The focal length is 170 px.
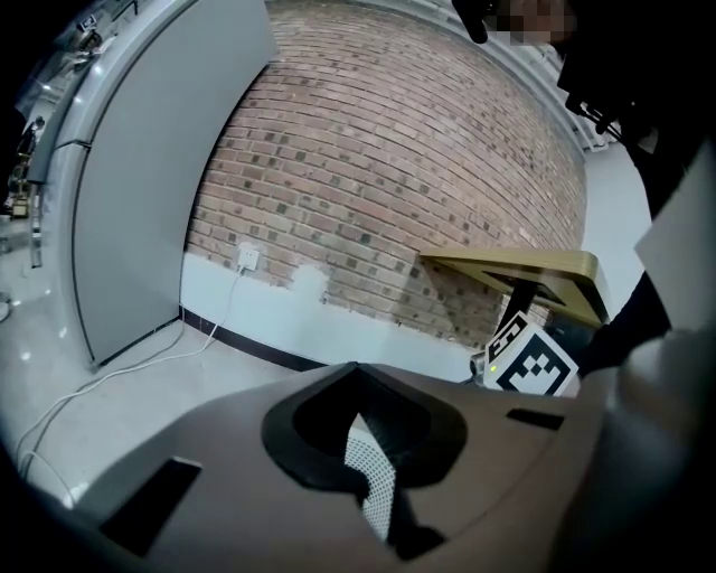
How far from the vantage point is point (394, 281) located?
28.62 inches

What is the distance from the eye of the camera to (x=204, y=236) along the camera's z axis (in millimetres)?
613

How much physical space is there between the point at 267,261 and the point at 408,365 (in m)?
0.86

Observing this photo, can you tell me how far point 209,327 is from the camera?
2.108 feet

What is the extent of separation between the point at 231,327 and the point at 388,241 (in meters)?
0.81

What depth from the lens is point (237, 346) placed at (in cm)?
67.0

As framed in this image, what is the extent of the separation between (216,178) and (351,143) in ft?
2.05

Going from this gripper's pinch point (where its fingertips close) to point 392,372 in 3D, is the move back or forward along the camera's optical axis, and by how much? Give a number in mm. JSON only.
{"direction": "back", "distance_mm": 18}

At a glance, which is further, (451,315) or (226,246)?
(451,315)

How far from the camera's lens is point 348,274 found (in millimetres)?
705

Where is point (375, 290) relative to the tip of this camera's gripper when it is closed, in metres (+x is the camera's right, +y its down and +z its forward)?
(0.075, -0.021, 0.619)

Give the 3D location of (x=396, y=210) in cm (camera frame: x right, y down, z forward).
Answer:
(16.8, -30.1, 66.2)

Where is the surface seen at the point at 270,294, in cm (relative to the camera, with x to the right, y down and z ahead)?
(-37.4, 5.2, 68.6)

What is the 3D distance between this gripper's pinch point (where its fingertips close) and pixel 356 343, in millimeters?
684

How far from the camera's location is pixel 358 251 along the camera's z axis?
2.256 ft

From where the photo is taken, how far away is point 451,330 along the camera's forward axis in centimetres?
81.0

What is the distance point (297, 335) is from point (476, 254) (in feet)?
2.38

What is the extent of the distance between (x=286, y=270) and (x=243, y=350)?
1.454 feet

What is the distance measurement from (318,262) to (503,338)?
0.65 meters

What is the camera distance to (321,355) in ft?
2.42

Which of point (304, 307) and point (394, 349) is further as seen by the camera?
point (394, 349)

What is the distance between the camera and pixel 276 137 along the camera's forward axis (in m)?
0.55

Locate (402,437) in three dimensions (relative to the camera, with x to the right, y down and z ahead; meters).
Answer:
(0.023, 0.077, 0.065)

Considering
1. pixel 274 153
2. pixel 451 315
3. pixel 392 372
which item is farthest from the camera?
pixel 451 315

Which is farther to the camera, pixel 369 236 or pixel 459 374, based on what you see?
pixel 459 374

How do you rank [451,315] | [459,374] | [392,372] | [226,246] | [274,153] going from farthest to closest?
[459,374] > [451,315] > [226,246] > [274,153] > [392,372]

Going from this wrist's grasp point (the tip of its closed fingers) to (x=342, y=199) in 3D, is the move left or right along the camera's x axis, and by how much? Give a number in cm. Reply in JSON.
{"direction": "left", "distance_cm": 6.2}
